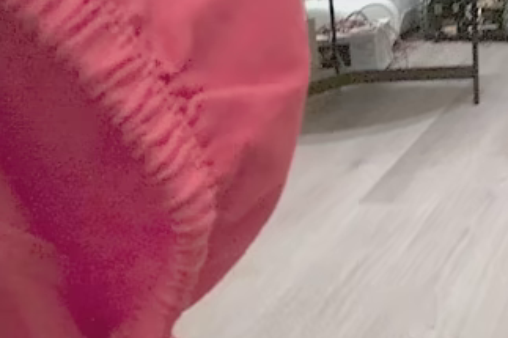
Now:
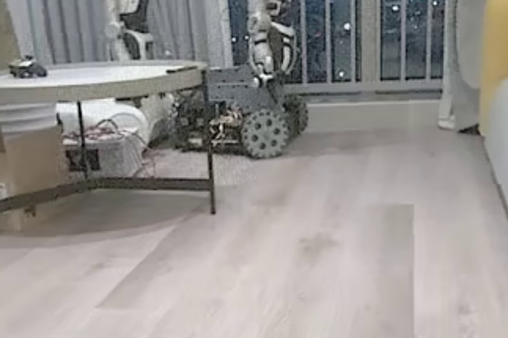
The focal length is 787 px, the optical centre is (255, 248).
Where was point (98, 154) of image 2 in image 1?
[349, 49]
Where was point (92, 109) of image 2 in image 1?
[342, 1]
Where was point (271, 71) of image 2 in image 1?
out of view
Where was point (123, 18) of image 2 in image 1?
out of view
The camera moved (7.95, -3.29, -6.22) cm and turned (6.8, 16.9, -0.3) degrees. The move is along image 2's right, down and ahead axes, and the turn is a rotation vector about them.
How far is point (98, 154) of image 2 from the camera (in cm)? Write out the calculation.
In image 1: (349, 49)
Lens distortion: small
Without the rotation = (349, 49) rotated by (-6.8, -16.9, 0.3) degrees = (116, 145)
Shift in x = 116 - 98 = 18 px
Pixels from centre = 116 - 255 = -139 px
Depth = (focal length · move right - pixels from centre · move ahead) / shift = (787 · 7.95 - (-139) · (-6.22)) / 18 = (6256.65 - 864.58) / 18 = 5392.07 / 18 = 299.6 cm
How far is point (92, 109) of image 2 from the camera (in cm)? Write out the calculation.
In image 1: (342, 1)
Lens distortion: small
Without the rotation = (342, 1) rotated by (-6.8, -16.9, 0.3) degrees = (109, 99)
Shift in x = 109 - 92 = 17 px
Pixels from centre = 109 - 255 = -146 px
Depth = (focal length · move right - pixels from centre · move ahead) / shift = (787 · 7.95 - (-146) · (-6.22)) / 17 = (6256.65 - 908.12) / 17 = 5348.53 / 17 = 314.6 cm
